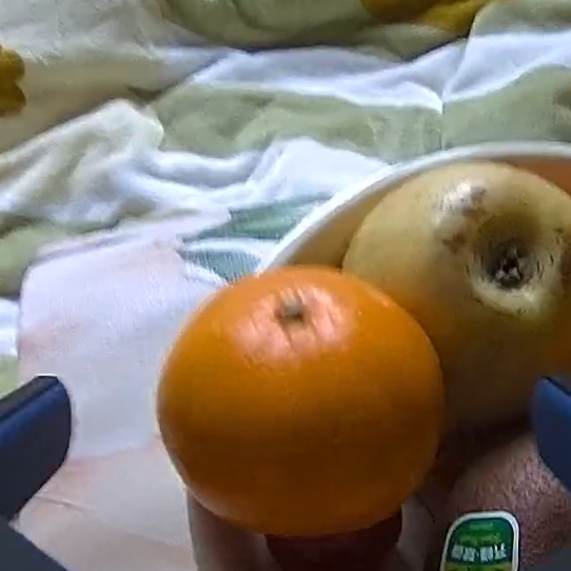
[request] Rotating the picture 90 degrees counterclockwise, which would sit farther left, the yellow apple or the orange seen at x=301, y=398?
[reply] the yellow apple
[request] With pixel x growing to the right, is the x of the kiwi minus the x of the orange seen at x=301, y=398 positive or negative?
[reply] positive
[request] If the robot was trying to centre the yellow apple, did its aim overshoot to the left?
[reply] yes
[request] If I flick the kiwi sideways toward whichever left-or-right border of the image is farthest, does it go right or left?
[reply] left
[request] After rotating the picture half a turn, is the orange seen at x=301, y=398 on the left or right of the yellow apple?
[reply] right
